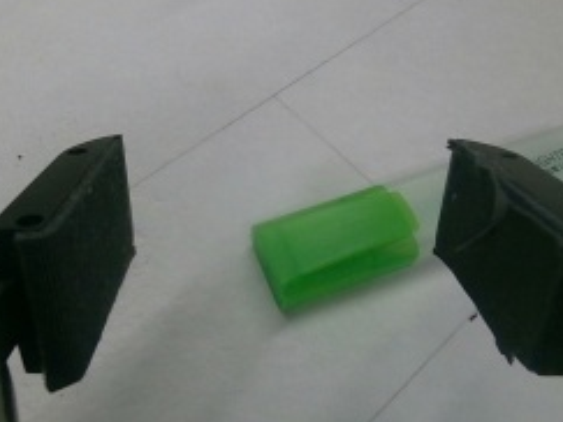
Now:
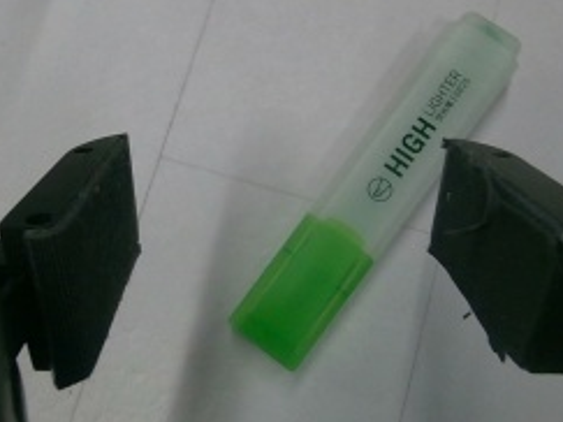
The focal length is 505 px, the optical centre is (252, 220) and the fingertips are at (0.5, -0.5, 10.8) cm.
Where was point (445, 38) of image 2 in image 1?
out of view
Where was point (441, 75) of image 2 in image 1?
[557, 145]
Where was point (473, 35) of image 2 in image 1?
out of view
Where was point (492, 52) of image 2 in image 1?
out of view
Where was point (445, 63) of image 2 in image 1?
out of view
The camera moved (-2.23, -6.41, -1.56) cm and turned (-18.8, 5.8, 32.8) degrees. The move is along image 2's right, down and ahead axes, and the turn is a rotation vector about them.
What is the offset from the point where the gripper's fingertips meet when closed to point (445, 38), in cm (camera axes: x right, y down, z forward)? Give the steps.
In image 1: out of view, so can't triangulate
Depth ≈ 15.0 cm
Right of the camera = (x − centre x) × depth ÷ focal length = (445 − 252) × 15.0 ÷ 505 = 5.7 cm
Down from the camera = (y − centre y) × depth ÷ focal length = (38 − 220) × 15.0 ÷ 505 = -5.4 cm
Offset = (right, down, depth) − fingertips = (5.7, -5.4, 15.0) − (0.5, -0.5, 10.8) = (5.2, -4.9, 4.2) cm
Between the fingers? no
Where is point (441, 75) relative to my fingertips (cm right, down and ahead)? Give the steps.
In image 1: (557, 145)
Lens distortion: small
Corrected for the turn = (557, 145) rotated by (18.8, -5.8, -32.8) degrees = (390, -188)
Shift in y = -188 − 75 = -263 px
Pixels from centre = -188 − 220 = -408 px
Depth = (focal length × move down − pixels from centre × move ahead) ÷ shift = (505 × (-6.41) − (-408) × (-1.56)) ÷ (-263) = (-3237.05 − 636.48) ÷ (-263) = -3873.53 ÷ (-263) = 14.7 cm
Right of the camera = (x − centre x) × depth ÷ focal length = (441 − 252) × 14.7 ÷ 505 = 5.5 cm
Down from the camera = (y − centre y) × depth ÷ focal length = (75 − 220) × 14.7 ÷ 505 = -4.2 cm
Offset = (right, down, depth) − fingertips = (5.5, -4.2, 14.7) − (0.5, -0.5, 10.8) = (5.0, -3.7, 3.9) cm
Between the fingers? no
